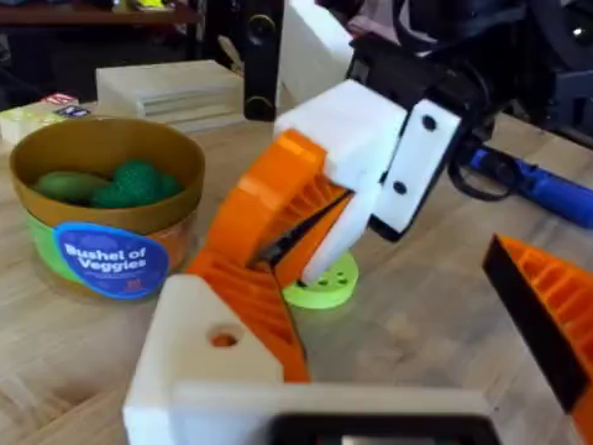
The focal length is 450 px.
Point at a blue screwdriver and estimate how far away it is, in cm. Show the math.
Position in the image: (565, 198)
Edges: (545, 206), (558, 177)
Apparent size = √((558 − 545)² + (206 − 177)²) = 32 px
Real size ≈ 4.1 cm
Depth = focal length × real size / apparent size = 450 × 4.1 / 32 = 57.7 cm
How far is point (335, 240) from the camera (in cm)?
23.3
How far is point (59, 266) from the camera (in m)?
0.331
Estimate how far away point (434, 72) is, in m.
0.194
